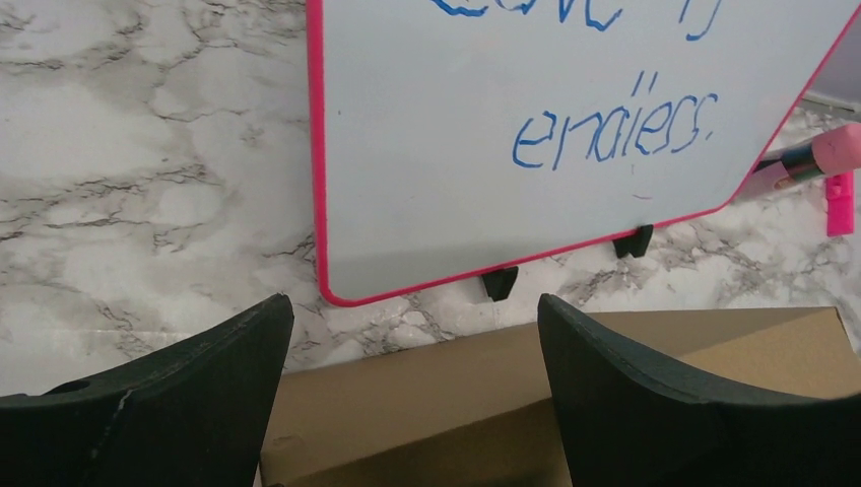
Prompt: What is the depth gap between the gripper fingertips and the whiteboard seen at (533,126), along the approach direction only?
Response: I'd say 13.5 centimetres.

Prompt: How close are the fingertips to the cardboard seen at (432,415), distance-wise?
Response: Around 3.9 centimetres to the cardboard.

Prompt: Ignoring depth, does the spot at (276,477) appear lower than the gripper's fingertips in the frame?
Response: Yes.

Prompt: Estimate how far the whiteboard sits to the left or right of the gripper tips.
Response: Around 6.5 centimetres to the right.

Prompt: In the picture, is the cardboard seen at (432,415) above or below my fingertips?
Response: In the picture, the cardboard seen at (432,415) is below the fingertips.

